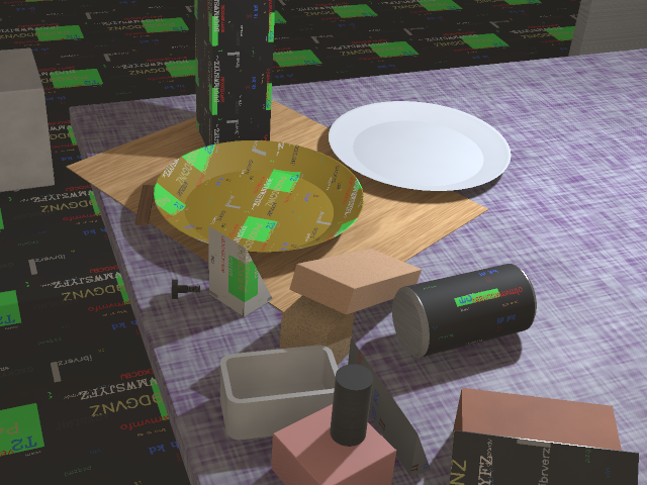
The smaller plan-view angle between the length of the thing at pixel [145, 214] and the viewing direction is 5 deg.
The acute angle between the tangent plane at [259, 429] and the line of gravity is 0 deg.
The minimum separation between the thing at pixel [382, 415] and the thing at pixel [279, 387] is 19 mm.
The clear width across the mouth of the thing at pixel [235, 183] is 227 mm.
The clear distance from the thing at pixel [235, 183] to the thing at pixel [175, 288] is 48 mm.
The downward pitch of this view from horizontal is 35 deg.
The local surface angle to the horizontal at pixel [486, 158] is 18 deg.
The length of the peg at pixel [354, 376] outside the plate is 59 mm.
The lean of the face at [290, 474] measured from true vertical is 0 deg.
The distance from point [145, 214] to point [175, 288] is 149 mm.
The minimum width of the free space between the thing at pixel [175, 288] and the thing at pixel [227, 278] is 9 mm.
